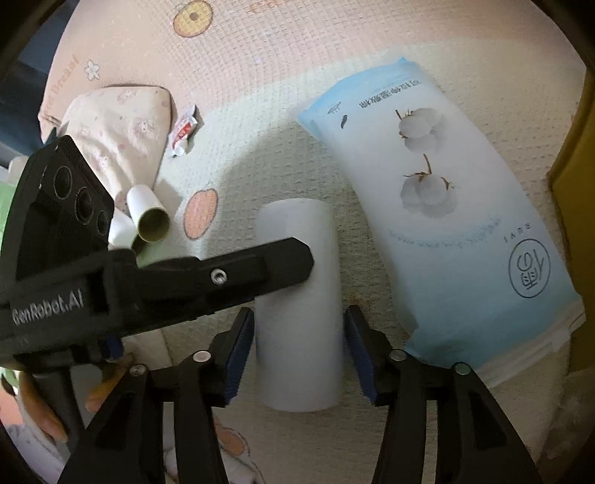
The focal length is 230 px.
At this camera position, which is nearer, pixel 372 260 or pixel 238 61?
pixel 372 260

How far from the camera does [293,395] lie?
88 millimetres

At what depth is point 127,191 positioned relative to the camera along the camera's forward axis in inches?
10.06

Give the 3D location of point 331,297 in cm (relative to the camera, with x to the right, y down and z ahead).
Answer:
(1.6, 2.3, 10.2)

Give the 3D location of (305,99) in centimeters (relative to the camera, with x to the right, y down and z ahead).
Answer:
(0.8, -13.5, 17.9)

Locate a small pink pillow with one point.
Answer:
(115, 130)

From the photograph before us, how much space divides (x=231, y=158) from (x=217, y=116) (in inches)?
3.97

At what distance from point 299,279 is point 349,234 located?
5.4 cm

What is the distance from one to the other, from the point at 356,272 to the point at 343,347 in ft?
0.14

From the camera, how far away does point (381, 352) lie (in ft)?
0.25

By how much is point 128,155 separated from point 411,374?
39.6 cm

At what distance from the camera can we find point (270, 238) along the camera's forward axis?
0.353 ft

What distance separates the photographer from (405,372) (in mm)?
63

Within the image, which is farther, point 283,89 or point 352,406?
point 283,89

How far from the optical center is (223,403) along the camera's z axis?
61 mm

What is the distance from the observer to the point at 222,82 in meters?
0.23

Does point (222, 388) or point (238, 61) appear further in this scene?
point (238, 61)

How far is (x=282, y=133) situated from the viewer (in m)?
0.18

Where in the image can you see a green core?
(149, 214)
